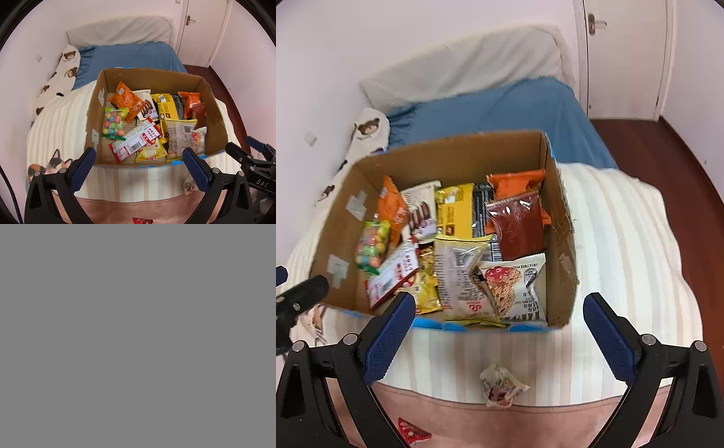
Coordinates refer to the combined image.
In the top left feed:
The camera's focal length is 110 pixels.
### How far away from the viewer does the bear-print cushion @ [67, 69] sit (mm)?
853

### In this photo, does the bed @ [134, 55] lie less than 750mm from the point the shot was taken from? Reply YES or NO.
NO

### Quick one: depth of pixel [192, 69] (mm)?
1621

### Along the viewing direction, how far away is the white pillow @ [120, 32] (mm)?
1050

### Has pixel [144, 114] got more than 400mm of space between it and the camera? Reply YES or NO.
NO

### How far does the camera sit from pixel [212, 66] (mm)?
1592

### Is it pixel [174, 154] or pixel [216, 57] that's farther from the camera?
pixel [216, 57]

